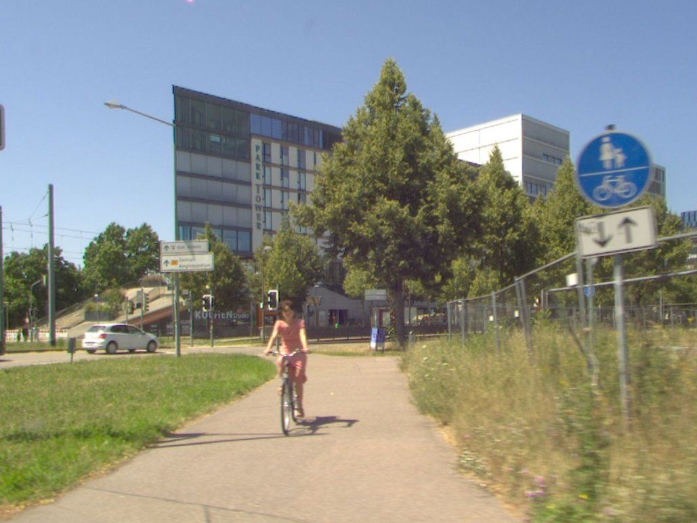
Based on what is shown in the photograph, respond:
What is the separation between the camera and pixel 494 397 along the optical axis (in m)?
7.64

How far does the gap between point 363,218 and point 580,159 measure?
2554 centimetres

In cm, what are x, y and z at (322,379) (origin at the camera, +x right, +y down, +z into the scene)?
(-68, 300, 1736)

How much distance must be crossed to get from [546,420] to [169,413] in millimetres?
7128

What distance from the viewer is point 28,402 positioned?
36.8 ft

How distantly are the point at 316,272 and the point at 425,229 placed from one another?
4266 cm

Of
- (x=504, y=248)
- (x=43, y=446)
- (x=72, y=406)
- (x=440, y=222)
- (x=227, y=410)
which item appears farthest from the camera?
(x=504, y=248)

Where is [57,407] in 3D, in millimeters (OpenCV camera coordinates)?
(-4653, 2253, 10645)

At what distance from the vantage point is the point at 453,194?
31390 mm

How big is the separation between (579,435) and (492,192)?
128 ft

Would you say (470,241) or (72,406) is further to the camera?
(470,241)

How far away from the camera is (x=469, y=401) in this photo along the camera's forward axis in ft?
25.3

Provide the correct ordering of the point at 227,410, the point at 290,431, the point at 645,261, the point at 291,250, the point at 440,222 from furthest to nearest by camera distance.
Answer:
the point at 291,250
the point at 645,261
the point at 440,222
the point at 227,410
the point at 290,431

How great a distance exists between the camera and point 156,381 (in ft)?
52.2

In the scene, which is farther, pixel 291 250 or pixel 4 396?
pixel 291 250

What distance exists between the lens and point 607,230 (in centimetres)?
541

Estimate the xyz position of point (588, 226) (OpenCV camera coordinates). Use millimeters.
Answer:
(1979, -274, 5475)

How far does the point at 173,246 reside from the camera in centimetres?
2872

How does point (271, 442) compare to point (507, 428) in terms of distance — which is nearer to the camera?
point (507, 428)

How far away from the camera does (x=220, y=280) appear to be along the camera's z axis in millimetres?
67065

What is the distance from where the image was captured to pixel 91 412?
10390 millimetres

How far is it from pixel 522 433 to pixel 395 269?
84.4 feet

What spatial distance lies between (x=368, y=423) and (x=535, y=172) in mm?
4911
